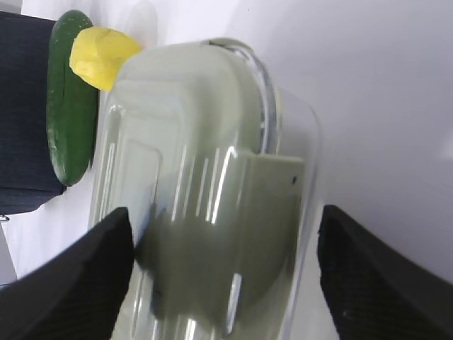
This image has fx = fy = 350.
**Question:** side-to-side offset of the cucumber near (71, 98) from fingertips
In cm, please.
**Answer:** left 14.3 centimetres

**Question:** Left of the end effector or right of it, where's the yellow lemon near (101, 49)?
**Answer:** left

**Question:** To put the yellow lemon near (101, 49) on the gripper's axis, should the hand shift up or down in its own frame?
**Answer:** up

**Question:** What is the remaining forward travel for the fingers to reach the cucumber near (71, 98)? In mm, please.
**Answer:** 234 millimetres

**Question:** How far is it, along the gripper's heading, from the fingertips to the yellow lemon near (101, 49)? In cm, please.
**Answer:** 17.4 centimetres

